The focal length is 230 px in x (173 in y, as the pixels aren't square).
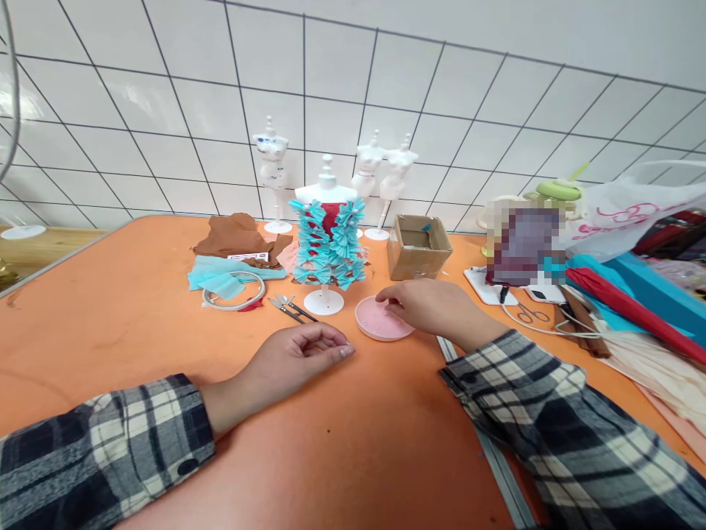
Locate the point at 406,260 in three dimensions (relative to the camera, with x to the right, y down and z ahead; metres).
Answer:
(0.087, -0.010, 0.376)

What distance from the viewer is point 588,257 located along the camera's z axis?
459 millimetres

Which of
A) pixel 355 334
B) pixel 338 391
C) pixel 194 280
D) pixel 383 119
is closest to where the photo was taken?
pixel 338 391

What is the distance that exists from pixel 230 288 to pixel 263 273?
0.189 ft

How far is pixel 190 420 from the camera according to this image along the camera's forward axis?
17.5 cm

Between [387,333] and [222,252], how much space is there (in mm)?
338

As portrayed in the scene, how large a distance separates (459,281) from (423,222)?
6.80 inches

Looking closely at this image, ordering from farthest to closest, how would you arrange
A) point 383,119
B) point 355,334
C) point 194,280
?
point 383,119
point 194,280
point 355,334

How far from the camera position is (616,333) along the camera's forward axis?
34.4cm

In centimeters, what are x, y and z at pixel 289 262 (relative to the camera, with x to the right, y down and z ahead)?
(-7.0, -0.4, 25.2)

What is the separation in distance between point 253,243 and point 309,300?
186mm

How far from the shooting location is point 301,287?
39.0 cm

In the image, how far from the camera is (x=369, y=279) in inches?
16.85

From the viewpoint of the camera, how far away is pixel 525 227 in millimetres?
370

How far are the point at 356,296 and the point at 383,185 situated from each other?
0.285 meters

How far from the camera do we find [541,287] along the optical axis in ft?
1.429

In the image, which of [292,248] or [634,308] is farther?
[634,308]

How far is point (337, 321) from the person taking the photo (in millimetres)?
338

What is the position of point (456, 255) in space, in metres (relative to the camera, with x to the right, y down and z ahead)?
(0.241, -0.028, 0.532)

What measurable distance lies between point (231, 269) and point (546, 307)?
559mm

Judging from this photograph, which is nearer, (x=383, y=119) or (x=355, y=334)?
(x=355, y=334)

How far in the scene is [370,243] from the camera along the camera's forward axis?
1.747 feet

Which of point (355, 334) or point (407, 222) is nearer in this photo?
point (355, 334)
